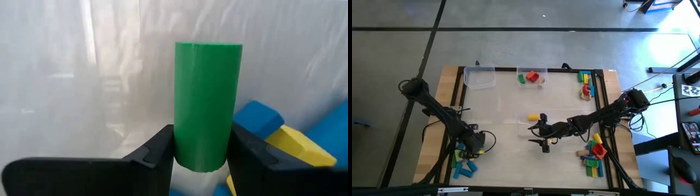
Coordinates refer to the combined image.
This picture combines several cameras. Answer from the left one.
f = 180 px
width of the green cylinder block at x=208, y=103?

0.027 m

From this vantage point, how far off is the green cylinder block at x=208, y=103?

0.072 m

